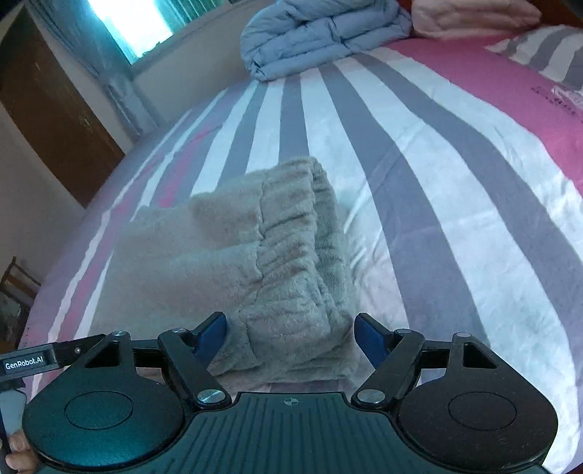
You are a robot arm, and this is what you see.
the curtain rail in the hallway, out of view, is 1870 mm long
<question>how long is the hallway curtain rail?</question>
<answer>it's 1870 mm long.</answer>
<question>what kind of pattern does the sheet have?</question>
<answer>it has wide stripes in white, grey-blue and pinkish purple.</answer>
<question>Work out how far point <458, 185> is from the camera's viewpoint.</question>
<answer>9.1 inches</answer>
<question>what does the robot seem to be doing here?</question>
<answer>it looks like it's folding or handling a quilt on the bed.</answer>
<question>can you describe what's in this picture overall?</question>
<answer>a bed with a striped sheet fills most of the view, with a folded blue-grey quilt lying in the middle. more folded bedding sits at the far end, near a bright window. dark gripper fingers show along the bottom edge.</answer>
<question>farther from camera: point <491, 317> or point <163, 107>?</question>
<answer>point <163, 107></answer>
